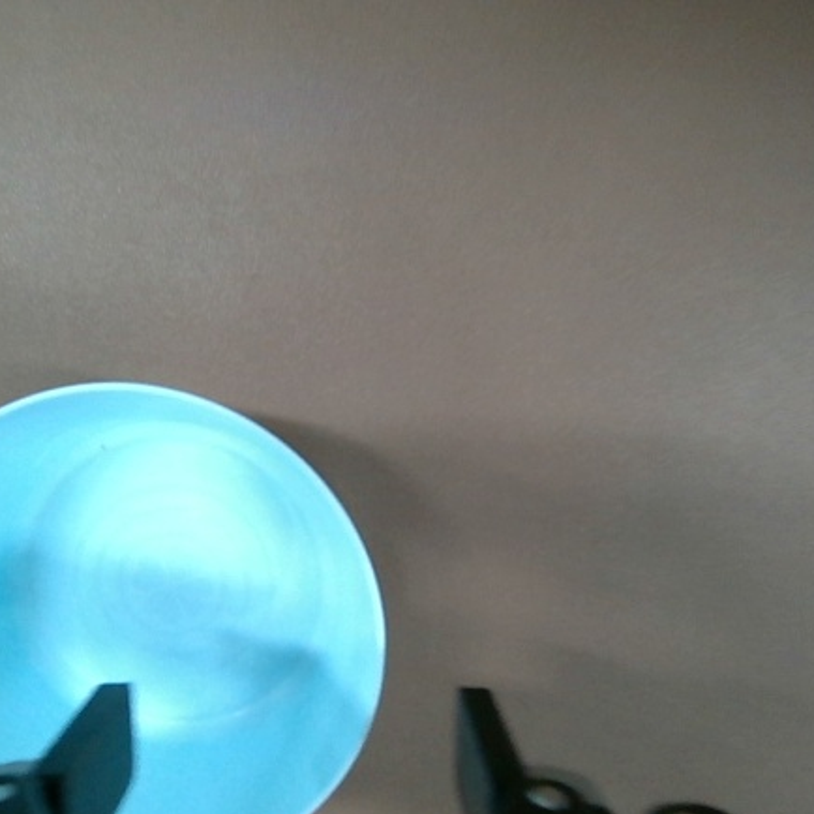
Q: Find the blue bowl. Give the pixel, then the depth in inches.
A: column 128, row 621, 8.2 in
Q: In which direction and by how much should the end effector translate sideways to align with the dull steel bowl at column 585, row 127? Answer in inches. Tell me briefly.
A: The camera can't see the dull steel bowl from here.
